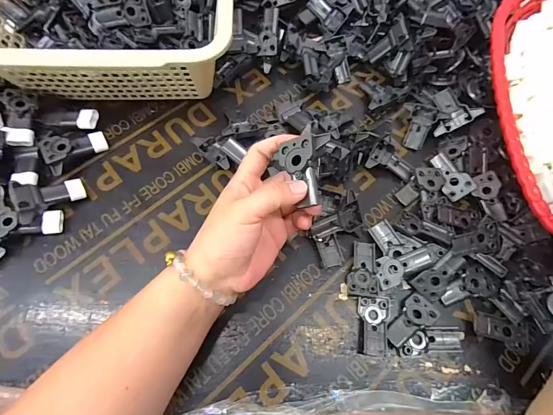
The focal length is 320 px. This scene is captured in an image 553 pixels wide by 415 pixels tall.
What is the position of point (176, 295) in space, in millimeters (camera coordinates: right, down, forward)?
(-78, 68, 253)

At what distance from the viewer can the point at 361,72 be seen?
18.75 inches

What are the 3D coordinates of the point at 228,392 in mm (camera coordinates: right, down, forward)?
(-46, 178, 312)

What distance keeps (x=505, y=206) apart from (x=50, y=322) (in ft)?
1.700

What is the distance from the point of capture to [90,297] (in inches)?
13.32

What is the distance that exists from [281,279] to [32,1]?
1.549 ft

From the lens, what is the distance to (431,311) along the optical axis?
1.111ft

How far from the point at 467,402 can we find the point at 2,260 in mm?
496

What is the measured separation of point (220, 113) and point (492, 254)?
36.5 centimetres

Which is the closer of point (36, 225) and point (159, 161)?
point (36, 225)

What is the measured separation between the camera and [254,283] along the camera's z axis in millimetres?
287

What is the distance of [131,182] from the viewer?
15.22 inches

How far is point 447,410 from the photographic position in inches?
12.34

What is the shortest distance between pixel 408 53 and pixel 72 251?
470 mm

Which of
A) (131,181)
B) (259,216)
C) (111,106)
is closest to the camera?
(259,216)

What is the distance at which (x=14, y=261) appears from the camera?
1.132 feet

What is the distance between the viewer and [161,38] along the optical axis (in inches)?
15.74

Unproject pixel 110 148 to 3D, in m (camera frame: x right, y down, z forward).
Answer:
(-0.204, -0.073, 0.401)

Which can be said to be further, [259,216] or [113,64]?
[113,64]

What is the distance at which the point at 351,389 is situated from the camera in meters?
0.317

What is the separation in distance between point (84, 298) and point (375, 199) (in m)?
0.342

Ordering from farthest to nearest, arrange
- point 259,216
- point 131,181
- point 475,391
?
point 131,181, point 475,391, point 259,216

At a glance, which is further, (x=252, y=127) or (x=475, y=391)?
(x=252, y=127)
